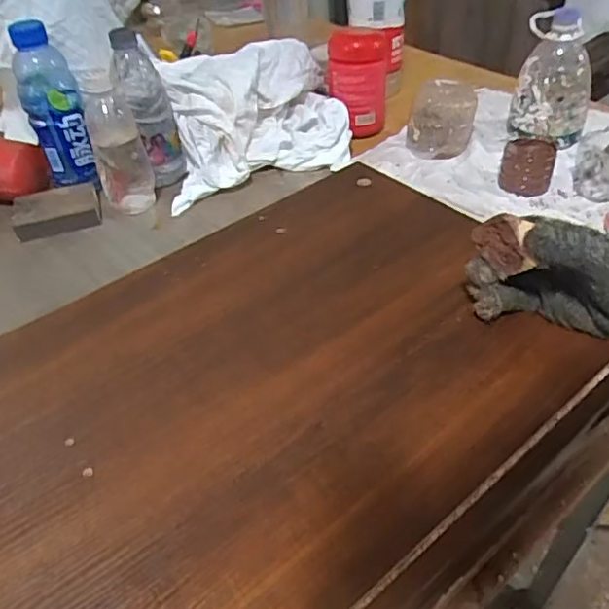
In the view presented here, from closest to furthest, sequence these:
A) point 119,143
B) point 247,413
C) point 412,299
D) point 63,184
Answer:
1. point 247,413
2. point 412,299
3. point 119,143
4. point 63,184

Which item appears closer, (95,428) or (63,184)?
(95,428)

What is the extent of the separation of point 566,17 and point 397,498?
68.7cm

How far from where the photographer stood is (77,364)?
0.459 meters

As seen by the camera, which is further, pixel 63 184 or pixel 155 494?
pixel 63 184

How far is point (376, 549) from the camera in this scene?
0.340 meters

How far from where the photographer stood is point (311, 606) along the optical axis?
314 mm

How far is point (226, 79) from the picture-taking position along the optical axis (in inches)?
30.46

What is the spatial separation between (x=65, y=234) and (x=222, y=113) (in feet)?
0.833

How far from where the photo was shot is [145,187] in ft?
2.431

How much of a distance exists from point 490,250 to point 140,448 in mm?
300

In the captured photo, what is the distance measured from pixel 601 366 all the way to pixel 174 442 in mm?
313

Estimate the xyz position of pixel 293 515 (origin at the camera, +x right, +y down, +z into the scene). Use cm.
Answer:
(-0.7, 13.0, 35.1)

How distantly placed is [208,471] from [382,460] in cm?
11.6

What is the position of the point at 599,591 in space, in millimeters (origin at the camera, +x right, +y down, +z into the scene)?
(585, 569, 1126)

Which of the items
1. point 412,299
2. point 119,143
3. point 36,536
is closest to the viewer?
point 36,536

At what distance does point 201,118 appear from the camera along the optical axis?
2.474 feet

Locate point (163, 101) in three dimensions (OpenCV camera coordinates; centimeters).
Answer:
(-18.5, -26.7, 74.8)

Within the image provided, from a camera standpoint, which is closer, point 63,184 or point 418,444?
point 418,444

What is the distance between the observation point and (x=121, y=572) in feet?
1.093

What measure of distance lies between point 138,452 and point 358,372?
6.63 inches

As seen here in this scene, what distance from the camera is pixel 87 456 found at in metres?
0.395

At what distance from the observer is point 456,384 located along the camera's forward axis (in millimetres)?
414
